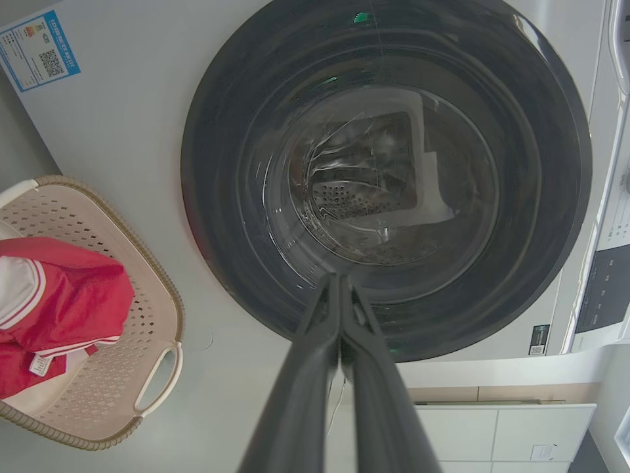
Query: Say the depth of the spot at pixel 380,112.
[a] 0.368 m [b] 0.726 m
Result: [a]
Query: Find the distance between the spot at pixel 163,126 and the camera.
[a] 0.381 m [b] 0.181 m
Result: [a]
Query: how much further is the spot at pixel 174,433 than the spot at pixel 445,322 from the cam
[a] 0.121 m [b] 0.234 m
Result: [b]
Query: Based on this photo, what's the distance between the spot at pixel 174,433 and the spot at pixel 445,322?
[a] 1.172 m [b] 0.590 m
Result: [b]
